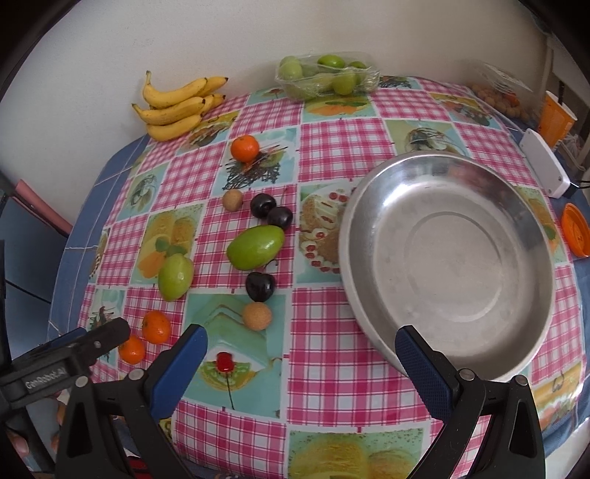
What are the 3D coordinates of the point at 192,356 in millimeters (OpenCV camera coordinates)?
(-48, 44, 88)

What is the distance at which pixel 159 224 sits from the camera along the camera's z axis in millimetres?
289

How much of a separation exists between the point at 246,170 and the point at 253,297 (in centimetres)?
18.4

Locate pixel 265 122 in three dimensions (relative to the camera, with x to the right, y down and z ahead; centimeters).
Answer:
(-5.6, -22.6, 32.2)

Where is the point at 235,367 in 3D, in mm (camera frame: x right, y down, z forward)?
(-59, 100, 187)

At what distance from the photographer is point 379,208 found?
0.689ft

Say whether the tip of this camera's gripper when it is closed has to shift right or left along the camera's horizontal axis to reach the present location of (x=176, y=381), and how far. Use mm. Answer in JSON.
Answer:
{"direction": "left", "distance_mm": 50}

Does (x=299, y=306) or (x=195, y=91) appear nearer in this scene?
(x=299, y=306)

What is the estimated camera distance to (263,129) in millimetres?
316

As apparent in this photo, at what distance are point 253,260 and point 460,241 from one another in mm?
205

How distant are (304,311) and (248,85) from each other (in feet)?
1.64

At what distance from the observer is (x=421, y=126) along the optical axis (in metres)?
0.26

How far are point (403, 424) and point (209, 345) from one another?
193 mm

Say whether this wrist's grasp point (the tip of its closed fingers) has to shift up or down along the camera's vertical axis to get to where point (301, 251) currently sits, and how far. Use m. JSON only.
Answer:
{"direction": "up", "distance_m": 0.045}

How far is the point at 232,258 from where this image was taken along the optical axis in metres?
0.20

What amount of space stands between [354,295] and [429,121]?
0.30 m

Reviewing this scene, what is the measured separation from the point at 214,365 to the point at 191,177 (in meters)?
0.28

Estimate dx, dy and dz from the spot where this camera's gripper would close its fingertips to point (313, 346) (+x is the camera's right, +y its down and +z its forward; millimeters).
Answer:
(11, 37, 53)

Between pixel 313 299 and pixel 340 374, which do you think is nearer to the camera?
pixel 340 374

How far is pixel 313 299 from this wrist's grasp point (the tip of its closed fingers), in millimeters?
70

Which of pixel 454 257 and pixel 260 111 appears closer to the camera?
pixel 454 257

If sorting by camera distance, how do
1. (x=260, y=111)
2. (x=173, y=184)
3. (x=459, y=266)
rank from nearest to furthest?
(x=459, y=266)
(x=173, y=184)
(x=260, y=111)

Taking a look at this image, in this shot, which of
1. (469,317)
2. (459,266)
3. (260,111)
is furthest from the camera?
(260,111)

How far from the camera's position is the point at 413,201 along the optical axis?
0.21 metres

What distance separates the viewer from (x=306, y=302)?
0.20 metres

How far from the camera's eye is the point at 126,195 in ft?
1.18

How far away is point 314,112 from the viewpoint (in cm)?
30.8
